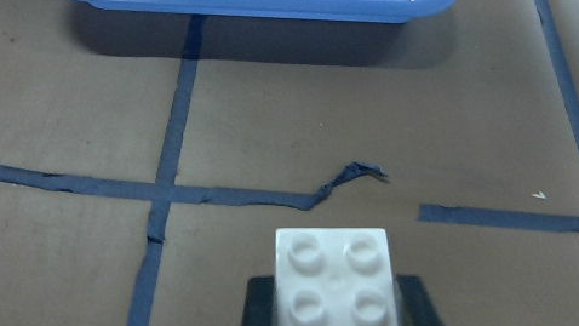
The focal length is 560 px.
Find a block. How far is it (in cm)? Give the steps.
Position in the image: (337, 319)
Opposite edges: (276, 296), (394, 296)
Apparent size = 394 - 276 = 118 px
True size: about 3.1 cm
Distance = focal length * true size / apparent size = 560 * 3.1 / 118 = 14.7 cm
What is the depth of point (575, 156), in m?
0.339
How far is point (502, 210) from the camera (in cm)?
31.3
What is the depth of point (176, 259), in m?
0.284
